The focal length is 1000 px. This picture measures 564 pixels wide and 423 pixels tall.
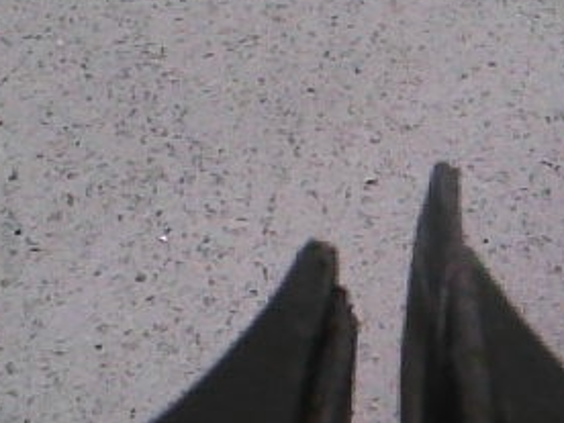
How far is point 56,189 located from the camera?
0.31 m

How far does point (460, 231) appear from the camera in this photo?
0.401 ft

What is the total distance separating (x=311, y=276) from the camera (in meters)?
0.11

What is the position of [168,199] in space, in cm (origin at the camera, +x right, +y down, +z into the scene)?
(-3.4, -0.4, 30.8)

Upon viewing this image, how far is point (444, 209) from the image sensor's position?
130 mm

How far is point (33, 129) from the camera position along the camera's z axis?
32.5 cm

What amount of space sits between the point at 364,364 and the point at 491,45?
0.12 m

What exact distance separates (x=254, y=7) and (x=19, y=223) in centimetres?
10.5

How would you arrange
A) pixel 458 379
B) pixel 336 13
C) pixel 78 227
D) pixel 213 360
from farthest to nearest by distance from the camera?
pixel 336 13, pixel 78 227, pixel 213 360, pixel 458 379

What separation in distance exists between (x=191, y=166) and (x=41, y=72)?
64 mm

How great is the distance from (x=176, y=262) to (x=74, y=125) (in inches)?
2.39

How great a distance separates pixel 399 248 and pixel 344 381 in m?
0.18

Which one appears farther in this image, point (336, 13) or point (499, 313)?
point (336, 13)

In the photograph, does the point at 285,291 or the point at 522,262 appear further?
the point at 522,262

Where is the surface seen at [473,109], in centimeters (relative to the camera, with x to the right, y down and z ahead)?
(6.1, -3.2, 31.5)

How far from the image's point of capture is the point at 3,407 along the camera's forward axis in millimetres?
281

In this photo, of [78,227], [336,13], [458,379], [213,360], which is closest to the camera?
[458,379]

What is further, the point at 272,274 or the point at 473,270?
the point at 272,274

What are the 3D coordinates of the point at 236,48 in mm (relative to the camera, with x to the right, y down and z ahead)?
(-16, -55, 336)

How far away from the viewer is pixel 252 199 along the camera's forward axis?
0.31 meters

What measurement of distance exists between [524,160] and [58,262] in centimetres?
14.1

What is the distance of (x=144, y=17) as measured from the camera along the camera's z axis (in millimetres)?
345

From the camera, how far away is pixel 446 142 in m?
0.31
